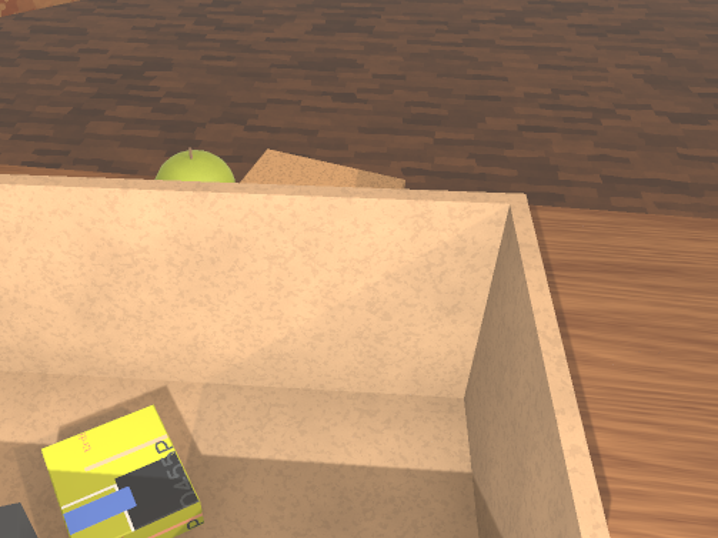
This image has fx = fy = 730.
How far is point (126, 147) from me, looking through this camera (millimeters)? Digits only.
2360
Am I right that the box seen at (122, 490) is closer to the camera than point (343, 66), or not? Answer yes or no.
Yes.
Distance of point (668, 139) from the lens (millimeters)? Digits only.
2514
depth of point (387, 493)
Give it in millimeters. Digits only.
457
